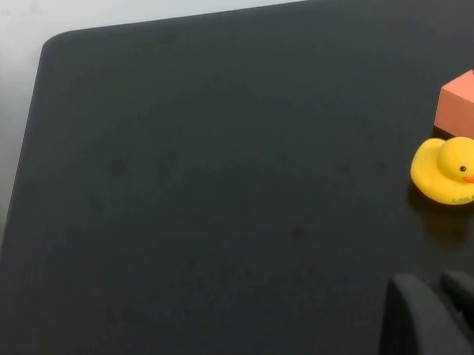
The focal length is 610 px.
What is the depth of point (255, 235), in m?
0.435
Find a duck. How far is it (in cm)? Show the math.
Location: (449, 171)
Edges: (448, 140), (448, 203)
Apparent size = 203 - 140 = 63 px
Real size: about 4.5 cm
Depth = focal length * real size / apparent size = 610 * 4.5 / 63 = 43.6 cm
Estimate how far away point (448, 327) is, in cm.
9.2
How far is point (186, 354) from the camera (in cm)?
36.5
